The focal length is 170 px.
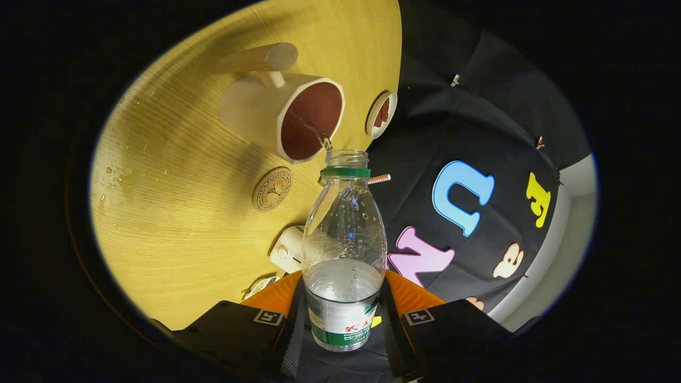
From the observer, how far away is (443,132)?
0.70 meters

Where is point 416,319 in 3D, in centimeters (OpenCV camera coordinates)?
(3.5, 7.0, 6.1)

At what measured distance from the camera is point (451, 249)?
62.5 centimetres

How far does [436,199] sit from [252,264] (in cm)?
70.7

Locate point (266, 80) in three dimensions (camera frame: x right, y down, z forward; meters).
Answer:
(-0.057, -0.098, 0.088)

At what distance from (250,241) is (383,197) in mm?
534

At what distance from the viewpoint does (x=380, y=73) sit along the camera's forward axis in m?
0.38

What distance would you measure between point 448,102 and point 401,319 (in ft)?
3.51

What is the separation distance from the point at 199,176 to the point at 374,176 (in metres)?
0.64

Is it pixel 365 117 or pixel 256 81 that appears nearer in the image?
pixel 256 81

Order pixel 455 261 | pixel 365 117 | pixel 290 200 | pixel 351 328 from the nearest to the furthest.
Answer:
pixel 351 328 < pixel 290 200 < pixel 365 117 < pixel 455 261

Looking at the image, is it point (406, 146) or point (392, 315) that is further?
point (406, 146)

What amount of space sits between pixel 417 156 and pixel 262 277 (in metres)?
0.79

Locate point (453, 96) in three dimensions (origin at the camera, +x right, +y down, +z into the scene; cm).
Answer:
(60.0, -65.6, 66.7)

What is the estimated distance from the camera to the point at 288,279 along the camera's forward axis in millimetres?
117

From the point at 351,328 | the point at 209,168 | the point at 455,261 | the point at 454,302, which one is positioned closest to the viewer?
the point at 454,302

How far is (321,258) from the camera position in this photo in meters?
0.10

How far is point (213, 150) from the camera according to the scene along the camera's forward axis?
16.7 centimetres

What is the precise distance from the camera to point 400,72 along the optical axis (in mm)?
728

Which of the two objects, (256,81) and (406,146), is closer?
(256,81)

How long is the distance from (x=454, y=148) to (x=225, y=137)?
867mm

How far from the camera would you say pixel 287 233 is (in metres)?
0.39

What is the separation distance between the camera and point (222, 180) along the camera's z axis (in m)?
0.20
